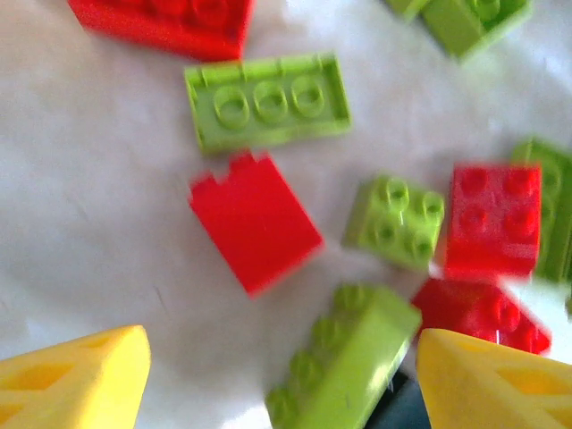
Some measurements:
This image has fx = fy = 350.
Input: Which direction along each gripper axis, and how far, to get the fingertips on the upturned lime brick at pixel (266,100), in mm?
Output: Left 7mm, up 52mm, forward 81mm
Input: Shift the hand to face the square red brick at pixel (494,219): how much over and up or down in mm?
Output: Right 85mm, up 10mm
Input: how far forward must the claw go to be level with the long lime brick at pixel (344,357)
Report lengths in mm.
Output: 16mm
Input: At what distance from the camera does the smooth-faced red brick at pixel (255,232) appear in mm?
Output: 117mm
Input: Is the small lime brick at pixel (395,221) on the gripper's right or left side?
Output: Right
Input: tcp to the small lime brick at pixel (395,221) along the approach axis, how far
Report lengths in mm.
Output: 55mm
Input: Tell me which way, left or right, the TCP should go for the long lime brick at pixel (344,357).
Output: Right
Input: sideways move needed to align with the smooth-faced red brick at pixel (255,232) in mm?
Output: Left 9mm
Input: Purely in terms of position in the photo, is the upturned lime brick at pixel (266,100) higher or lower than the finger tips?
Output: Higher
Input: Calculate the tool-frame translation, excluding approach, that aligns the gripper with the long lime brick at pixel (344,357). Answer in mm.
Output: Right 21mm, down 22mm
